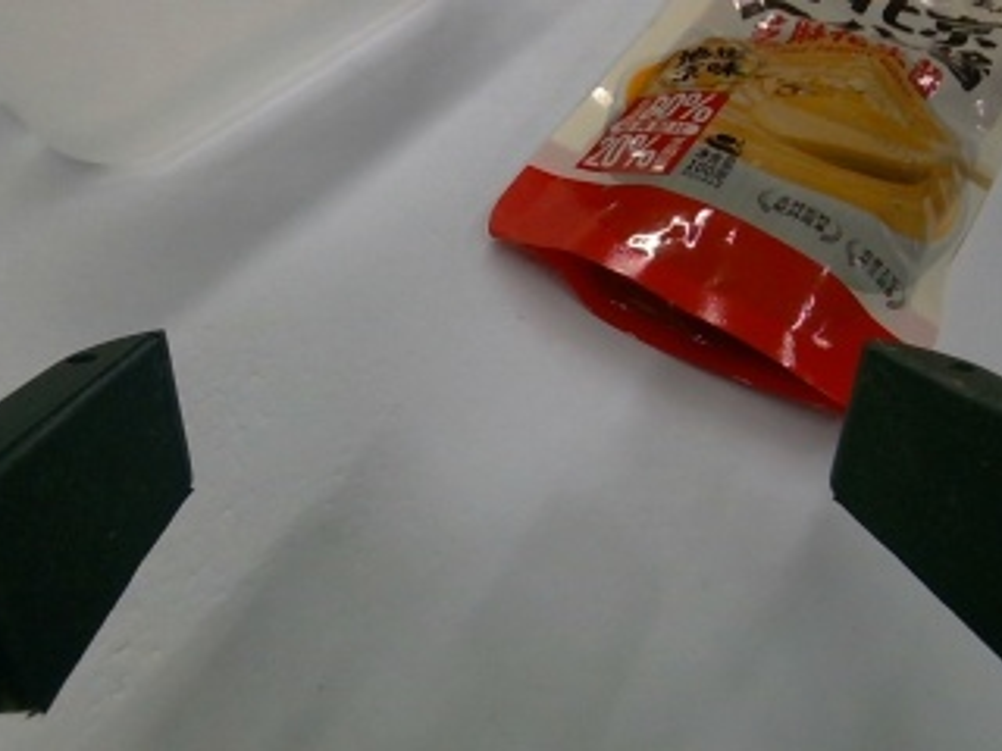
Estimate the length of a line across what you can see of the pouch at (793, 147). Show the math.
True span ~ 8.6 cm
Edge pixels: (614, 67), (969, 225)
Span in pixels = sqrt((969 - 614)**2 + (225 - 67)**2) = 389 px
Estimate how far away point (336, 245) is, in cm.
15.2
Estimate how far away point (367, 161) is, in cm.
16.5
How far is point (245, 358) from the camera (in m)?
0.14
